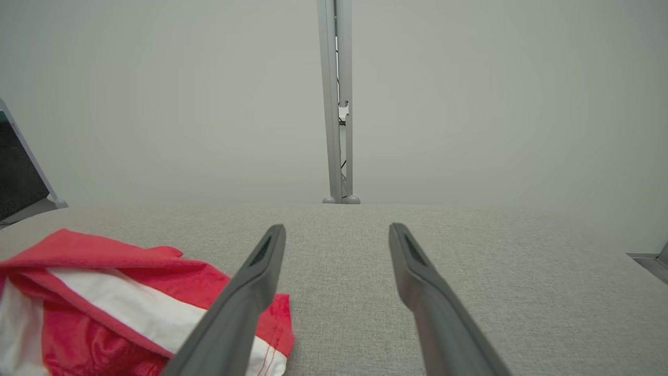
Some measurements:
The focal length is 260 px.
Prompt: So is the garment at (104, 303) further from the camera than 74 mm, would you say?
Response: Yes

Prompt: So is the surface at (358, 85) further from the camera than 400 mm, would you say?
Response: Yes

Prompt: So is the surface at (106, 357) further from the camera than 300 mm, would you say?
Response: No

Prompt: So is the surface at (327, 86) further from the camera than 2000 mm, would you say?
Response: No

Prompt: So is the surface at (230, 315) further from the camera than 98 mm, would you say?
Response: No

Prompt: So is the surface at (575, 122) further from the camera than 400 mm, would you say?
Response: Yes

